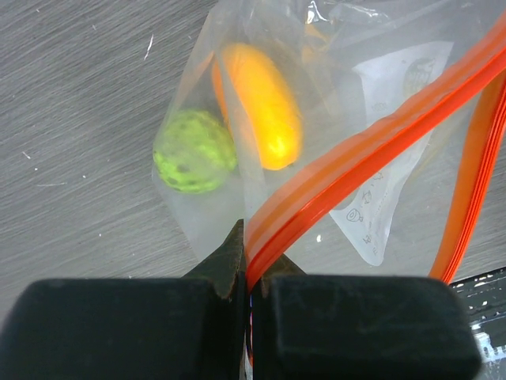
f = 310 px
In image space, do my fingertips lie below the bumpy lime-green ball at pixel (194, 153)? Yes.
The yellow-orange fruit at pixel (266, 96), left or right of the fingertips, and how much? Right 0.013 m.
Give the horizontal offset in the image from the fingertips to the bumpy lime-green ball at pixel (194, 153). Left 0.058 m.
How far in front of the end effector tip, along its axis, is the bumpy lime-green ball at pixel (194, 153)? 0.147 m.
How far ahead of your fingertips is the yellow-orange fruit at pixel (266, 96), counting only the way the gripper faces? 0.159 m.
